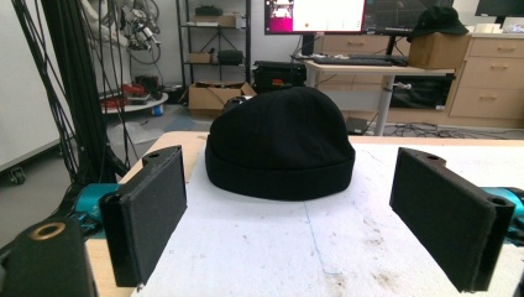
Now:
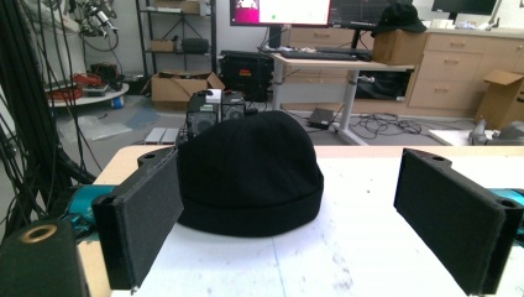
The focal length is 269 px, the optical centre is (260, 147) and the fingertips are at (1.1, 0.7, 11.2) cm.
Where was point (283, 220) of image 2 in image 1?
[315, 184]
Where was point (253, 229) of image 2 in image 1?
[286, 190]
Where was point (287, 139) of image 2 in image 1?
[319, 109]
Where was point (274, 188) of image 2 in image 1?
[307, 153]
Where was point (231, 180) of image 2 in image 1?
[266, 142]
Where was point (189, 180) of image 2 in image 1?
[227, 143]
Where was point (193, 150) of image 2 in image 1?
[231, 117]
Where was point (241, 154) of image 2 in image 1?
[276, 120]
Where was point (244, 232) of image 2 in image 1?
[277, 192]
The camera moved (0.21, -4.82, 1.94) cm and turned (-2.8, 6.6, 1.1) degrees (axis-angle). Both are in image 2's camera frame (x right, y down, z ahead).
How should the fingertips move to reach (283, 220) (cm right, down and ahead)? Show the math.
Same point in image 1: (315, 184)
Lens distortion: small
Corrected for the turn = (315, 184) rotated by (2.8, -6.6, -1.1) degrees = (284, 169)
Disparity in y = 169 - 220 = -51 px
Pixels from centre = 169 - 147 = 22 px
Depth = (focal length × move down - pixels from centre × move ahead) / disparity = (269 × (-4.82) - 22 × 1.94) / (-51) = (-1296.58 - 42.68) / (-51) = -1339.26 / (-51) = 26.3 cm
Right of the camera = (x - centre x) × depth / focal length = (283 - 260) × 26.3 / 269 = 2.2 cm
Down from the camera = (y - centre y) × depth / focal length = (220 - 147) × 26.3 / 269 = 7.1 cm
Offset = (right, down, depth) - fingertips = (2.2, 7.1, 26.3) - (1.1, 0.7, 11.2) = (1.1, 6.4, 15.1) cm
Would the fingertips close on that exact spot? no
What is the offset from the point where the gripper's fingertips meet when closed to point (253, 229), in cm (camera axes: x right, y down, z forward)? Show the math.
Same point in image 1: (286, 190)
Lens distortion: small
Corrected for the turn = (286, 190) rotated by (2.8, -6.6, -1.1) degrees = (256, 176)
Disparity in y = 176 - 229 = -53 px
Pixels from centre = 176 - 147 = 29 px
Depth = (focal length × move down - pixels from centre × move ahead) / disparity = (269 × (-4.82) - 29 × 1.94) / (-53) = (-1296.58 - 56.26) / (-53) = -1352.84 / (-53) = 25.5 cm
Right of the camera = (x - centre x) × depth / focal length = (253 - 260) × 25.5 / 269 = -0.7 cm
Down from the camera = (y - centre y) × depth / focal length = (229 - 147) × 25.5 / 269 = 7.8 cm
Offset = (right, down, depth) - fingertips = (-0.7, 7.8, 25.5) - (1.1, 0.7, 11.2) = (-1.8, 7.1, 14.3) cm
Would the fingertips close on that exact spot? no
